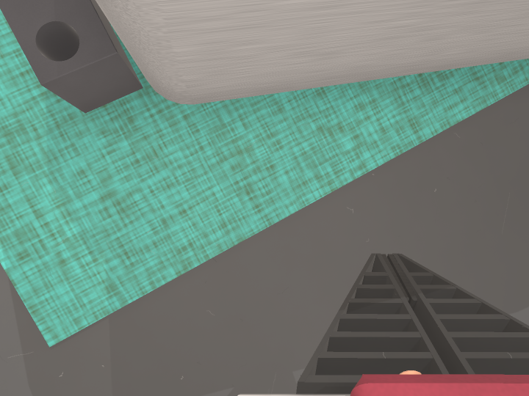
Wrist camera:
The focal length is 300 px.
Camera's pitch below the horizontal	82 degrees
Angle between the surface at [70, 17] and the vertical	90 degrees
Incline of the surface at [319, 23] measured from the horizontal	90 degrees
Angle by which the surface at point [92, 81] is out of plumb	0 degrees
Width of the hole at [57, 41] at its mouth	2 centimeters
